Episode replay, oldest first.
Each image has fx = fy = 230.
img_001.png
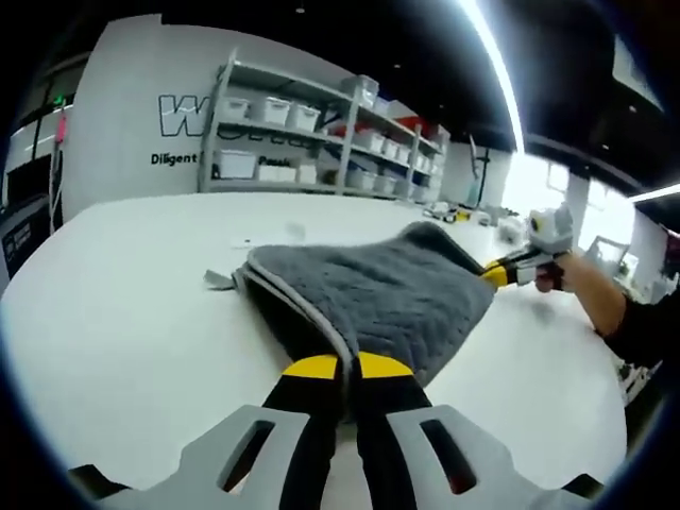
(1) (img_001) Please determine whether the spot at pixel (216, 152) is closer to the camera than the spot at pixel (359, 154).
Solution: yes
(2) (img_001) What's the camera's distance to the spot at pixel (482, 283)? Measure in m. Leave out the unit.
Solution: 0.27
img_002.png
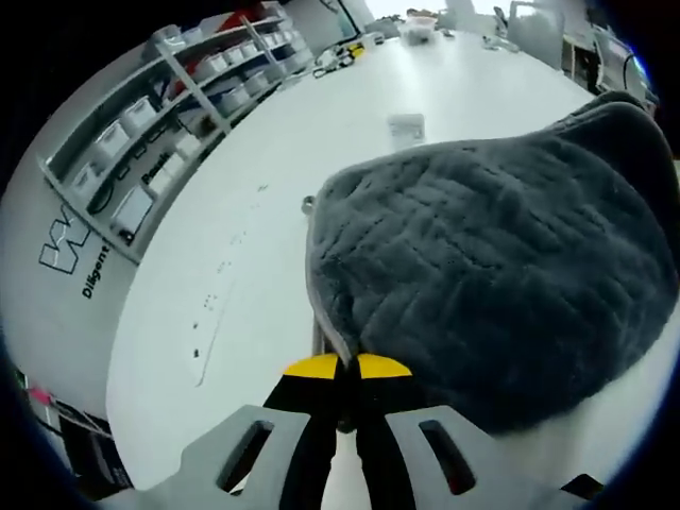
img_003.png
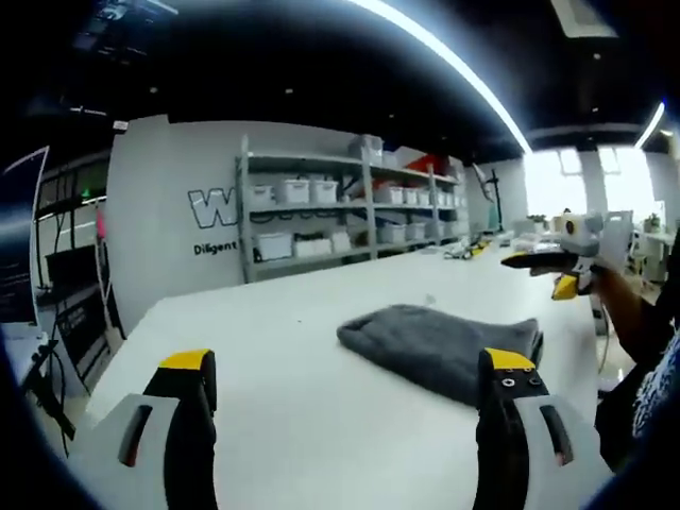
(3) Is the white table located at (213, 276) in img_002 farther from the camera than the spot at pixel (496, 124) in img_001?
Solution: no
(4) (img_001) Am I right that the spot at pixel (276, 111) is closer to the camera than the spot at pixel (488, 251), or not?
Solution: no
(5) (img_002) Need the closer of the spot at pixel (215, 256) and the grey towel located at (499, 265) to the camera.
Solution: grey towel located at (499, 265)
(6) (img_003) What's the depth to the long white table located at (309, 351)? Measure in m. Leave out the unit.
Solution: 0.37
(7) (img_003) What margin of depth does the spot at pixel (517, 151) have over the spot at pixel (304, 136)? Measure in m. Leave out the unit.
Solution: 0.86
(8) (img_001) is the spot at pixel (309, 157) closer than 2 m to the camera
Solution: no
